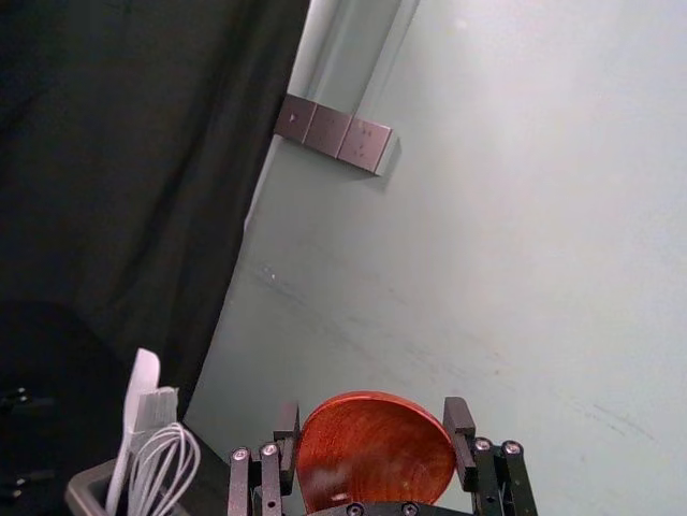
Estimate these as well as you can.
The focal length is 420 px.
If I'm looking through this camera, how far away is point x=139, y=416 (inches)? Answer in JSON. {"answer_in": 12.7}
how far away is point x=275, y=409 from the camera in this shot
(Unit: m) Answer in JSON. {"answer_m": 0.944}
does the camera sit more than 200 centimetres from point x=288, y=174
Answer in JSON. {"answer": false}
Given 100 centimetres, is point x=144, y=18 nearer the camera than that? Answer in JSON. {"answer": true}
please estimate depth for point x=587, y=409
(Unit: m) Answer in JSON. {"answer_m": 0.649}
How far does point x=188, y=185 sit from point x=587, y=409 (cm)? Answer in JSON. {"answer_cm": 84.3}
